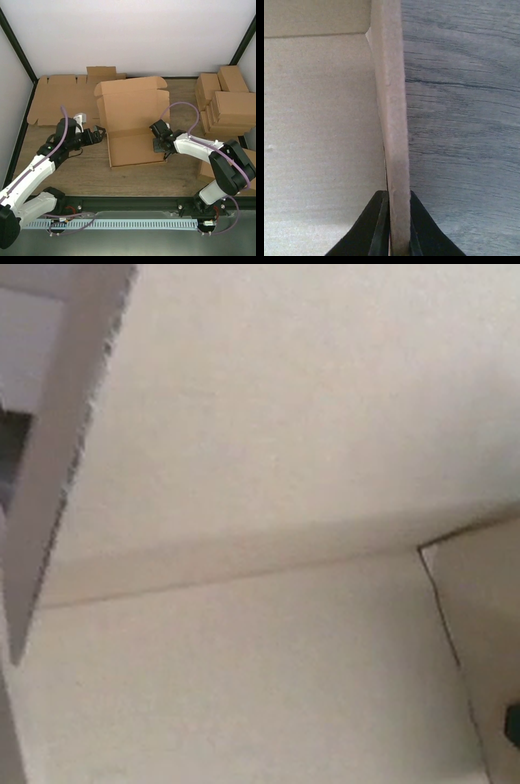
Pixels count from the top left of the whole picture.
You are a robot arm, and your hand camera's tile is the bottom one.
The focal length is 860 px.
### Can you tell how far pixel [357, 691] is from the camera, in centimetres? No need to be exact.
about 36 cm

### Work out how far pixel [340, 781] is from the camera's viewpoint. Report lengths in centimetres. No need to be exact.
about 34 cm

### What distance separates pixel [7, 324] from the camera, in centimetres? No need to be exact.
about 30 cm

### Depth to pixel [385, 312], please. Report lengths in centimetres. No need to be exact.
about 23 cm

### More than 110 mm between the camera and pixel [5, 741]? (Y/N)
Y

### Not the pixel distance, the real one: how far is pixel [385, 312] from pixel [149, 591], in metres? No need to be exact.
about 0.13 m

